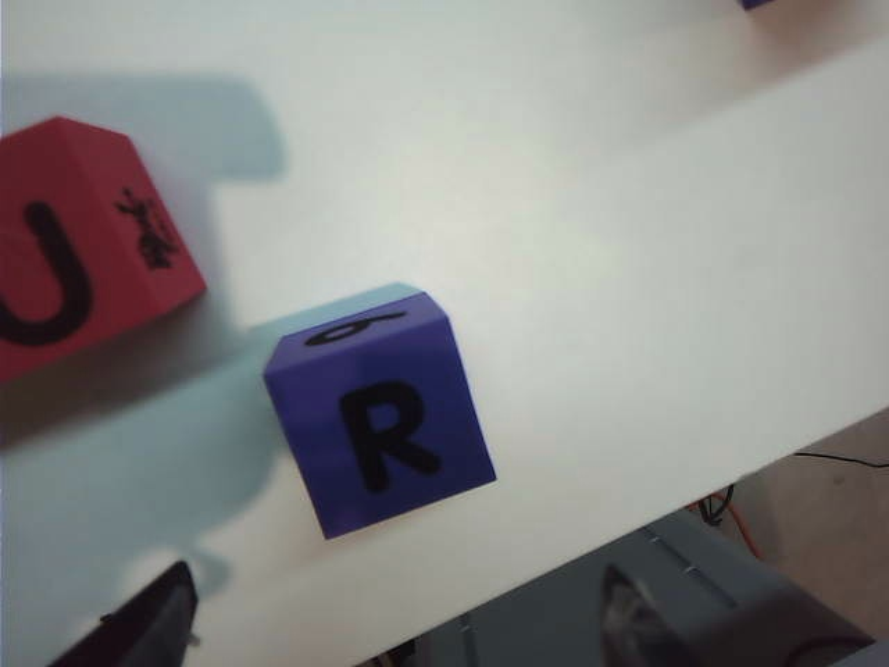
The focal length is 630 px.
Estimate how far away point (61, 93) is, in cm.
18.7
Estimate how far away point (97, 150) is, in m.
0.161
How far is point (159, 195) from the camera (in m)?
0.195
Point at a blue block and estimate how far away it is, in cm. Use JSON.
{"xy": [368, 389], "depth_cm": 16.7}
